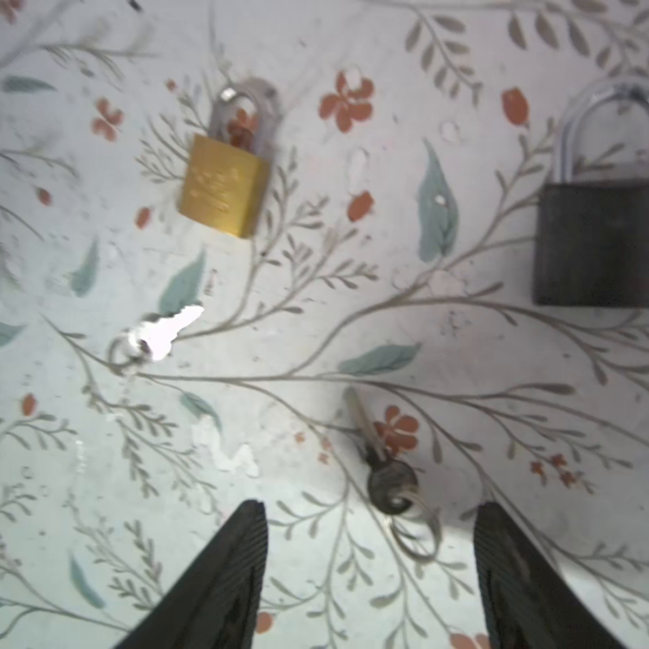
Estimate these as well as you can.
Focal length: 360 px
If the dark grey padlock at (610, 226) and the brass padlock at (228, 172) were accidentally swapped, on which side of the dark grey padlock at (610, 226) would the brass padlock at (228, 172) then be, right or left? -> Right.
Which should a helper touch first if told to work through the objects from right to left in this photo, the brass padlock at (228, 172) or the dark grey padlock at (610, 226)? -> The dark grey padlock.
